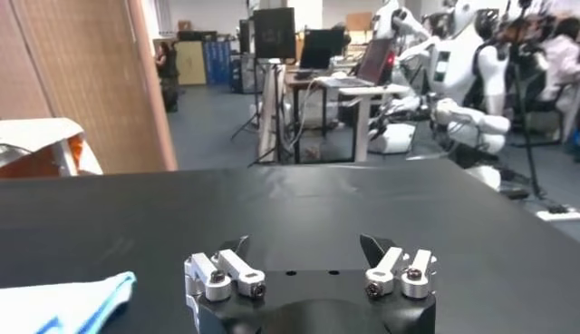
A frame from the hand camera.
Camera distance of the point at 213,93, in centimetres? Roughly 614 centimetres from the viewpoint.
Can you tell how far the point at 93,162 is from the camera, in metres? That's 1.25 metres.
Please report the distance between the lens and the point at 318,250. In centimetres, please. 39 centimetres from the camera.
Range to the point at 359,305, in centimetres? Looks like 14 centimetres.
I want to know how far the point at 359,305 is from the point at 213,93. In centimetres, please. They're about 645 centimetres apart.
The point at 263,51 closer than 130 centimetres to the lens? No
